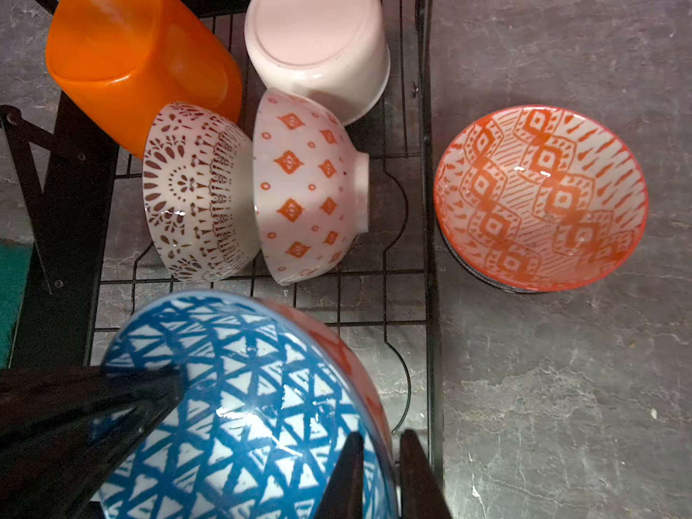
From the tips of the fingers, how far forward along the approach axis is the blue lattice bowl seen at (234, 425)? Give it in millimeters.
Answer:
40 millimeters
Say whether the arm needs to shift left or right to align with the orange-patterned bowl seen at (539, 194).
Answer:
right
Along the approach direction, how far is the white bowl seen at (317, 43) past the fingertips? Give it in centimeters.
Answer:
19.7 centimeters
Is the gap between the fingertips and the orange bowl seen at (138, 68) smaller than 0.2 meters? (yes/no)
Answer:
no
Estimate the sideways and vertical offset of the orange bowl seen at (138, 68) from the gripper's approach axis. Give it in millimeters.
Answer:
left by 149 millimeters, up by 106 millimeters
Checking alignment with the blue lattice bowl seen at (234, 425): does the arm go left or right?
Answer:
left
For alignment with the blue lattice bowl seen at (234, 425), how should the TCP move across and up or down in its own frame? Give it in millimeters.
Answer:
left by 65 millimeters, down by 39 millimeters
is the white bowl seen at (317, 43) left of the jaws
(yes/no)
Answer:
yes
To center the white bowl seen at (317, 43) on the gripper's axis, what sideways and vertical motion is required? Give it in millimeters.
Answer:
left by 37 millimeters, up by 121 millimeters
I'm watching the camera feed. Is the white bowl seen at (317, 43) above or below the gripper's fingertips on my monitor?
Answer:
above
